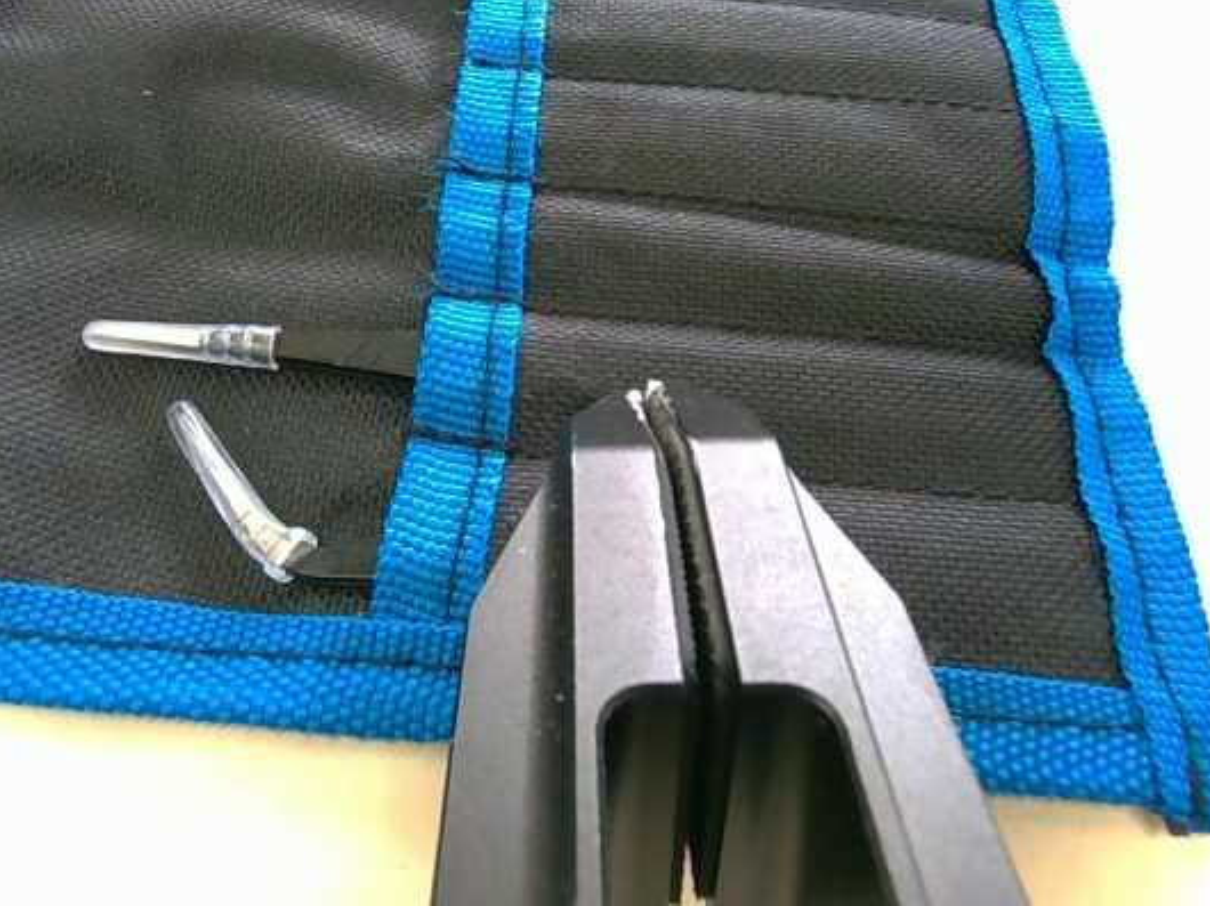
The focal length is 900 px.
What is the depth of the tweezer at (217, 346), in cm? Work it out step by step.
Actual size ≈ 4.2 cm
Edges: (82, 341), (415, 355)
Size in pixels = √((415 - 82)² + (355 - 341)²) = 333 px
Depth = focal length · actual size / size in pixels = 900 · 4.2 / 333 = 11.4 cm
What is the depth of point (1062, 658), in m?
0.097
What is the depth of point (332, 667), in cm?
9.3
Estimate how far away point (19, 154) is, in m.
0.122
